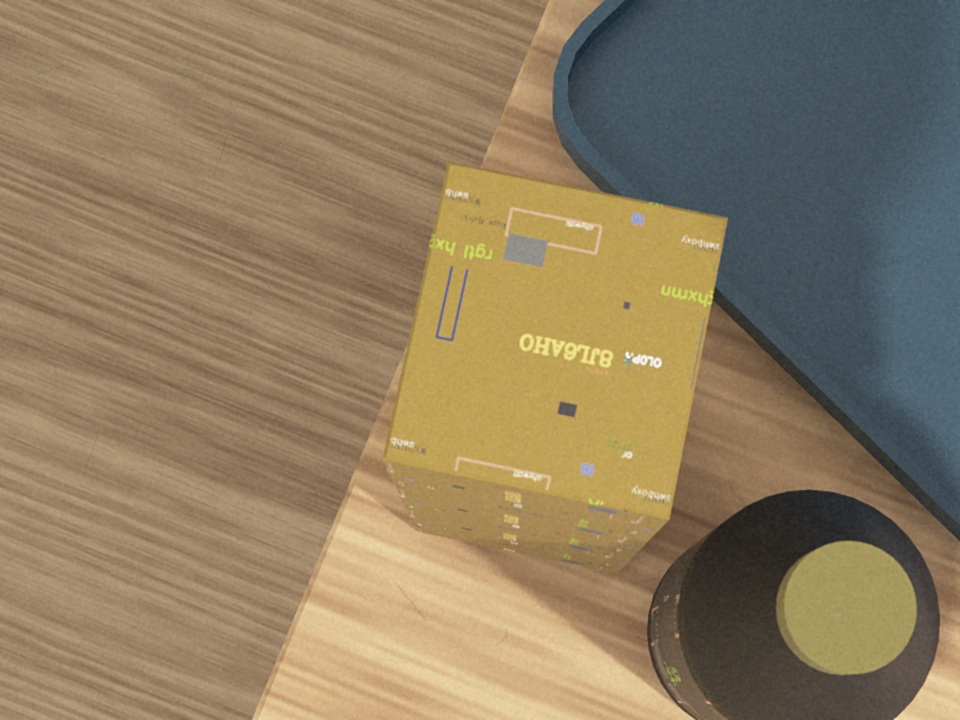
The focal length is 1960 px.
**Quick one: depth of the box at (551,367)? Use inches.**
17.2 inches

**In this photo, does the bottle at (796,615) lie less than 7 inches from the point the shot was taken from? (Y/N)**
N

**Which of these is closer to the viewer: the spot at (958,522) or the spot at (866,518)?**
The spot at (866,518)

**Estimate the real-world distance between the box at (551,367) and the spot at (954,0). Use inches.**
11.2 inches

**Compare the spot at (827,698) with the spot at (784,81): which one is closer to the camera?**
The spot at (827,698)

